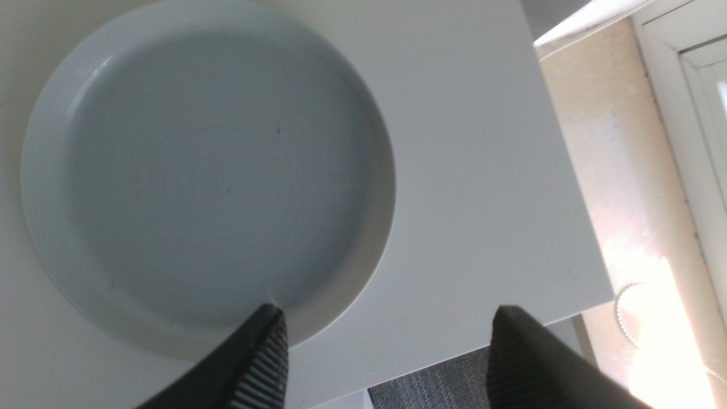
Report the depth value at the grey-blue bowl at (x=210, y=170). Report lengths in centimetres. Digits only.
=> 27.5
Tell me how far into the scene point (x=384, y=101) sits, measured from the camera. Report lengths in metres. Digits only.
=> 0.277
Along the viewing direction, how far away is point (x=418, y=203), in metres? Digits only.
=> 0.278
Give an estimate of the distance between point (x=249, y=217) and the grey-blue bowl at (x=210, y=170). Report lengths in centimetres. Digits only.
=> 3.3
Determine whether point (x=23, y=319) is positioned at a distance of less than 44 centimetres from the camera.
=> yes
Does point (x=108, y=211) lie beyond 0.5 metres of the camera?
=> no
